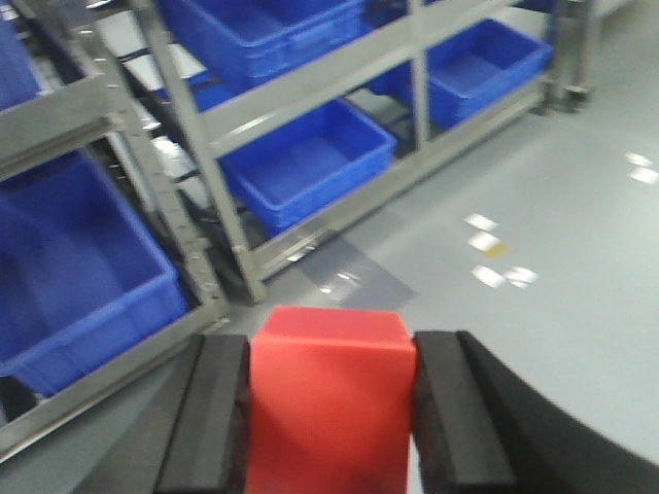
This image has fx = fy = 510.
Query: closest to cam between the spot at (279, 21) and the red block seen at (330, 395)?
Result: the red block seen at (330, 395)
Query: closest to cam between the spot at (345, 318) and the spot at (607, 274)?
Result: the spot at (345, 318)
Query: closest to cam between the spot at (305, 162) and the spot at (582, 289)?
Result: the spot at (582, 289)
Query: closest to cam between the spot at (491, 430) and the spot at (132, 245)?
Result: the spot at (491, 430)
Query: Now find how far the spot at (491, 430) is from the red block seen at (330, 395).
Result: 0.03 m
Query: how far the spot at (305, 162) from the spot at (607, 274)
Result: 0.89 m
